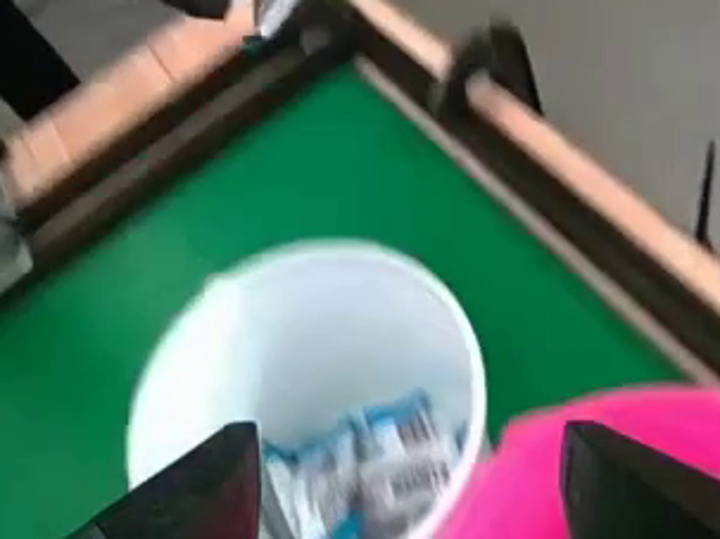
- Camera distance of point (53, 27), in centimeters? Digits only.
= 251.7
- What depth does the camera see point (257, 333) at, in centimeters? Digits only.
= 36.5
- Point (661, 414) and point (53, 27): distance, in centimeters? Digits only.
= 263.9
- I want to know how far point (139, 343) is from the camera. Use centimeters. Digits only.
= 50.3
